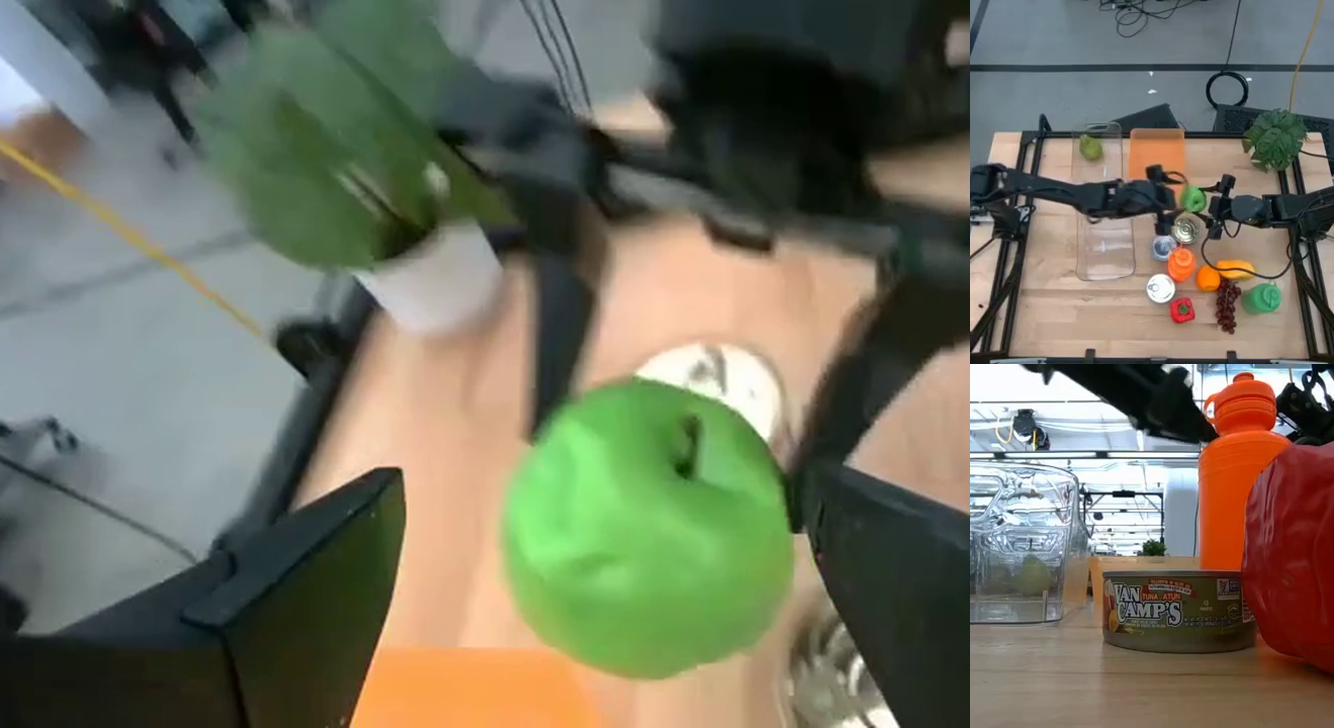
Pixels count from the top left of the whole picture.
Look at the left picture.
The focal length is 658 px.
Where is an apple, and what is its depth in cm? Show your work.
Position in the image: (648, 528)
Endpoints: (520, 466), (783, 598)
Size in pixels = sqrt((783 - 520)^2 + (598 - 466)^2) = 294 px
True size: about 6.9 cm
Distance = focal length * true size / size in pixels = 658 * 6.9 / 294 = 15.4 cm
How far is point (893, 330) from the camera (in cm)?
15.3
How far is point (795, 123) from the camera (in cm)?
15.1
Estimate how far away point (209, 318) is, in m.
2.641
